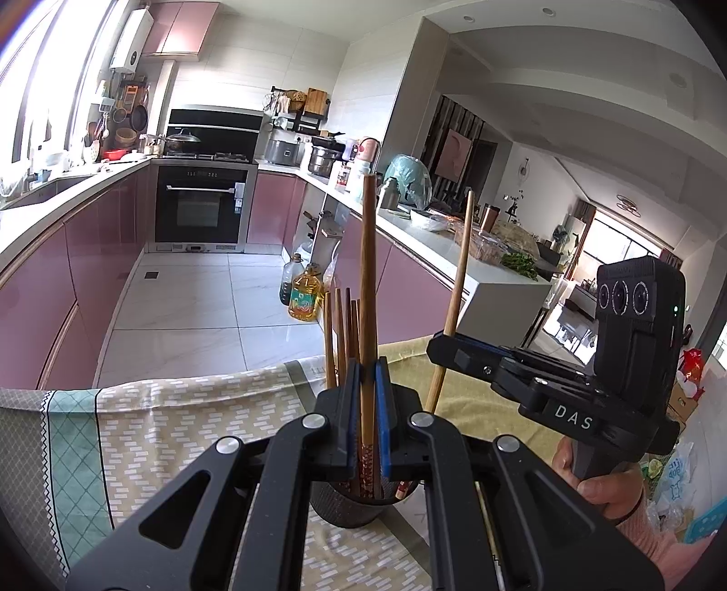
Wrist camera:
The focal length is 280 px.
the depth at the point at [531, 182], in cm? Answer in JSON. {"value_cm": 409.3}
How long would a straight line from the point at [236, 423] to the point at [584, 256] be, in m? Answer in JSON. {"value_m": 6.544}
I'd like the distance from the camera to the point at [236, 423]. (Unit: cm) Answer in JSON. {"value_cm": 28.3}
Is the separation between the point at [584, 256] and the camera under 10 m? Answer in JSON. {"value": true}
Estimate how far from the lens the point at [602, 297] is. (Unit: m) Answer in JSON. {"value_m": 0.153}
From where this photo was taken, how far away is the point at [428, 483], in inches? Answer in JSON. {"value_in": 2.6}
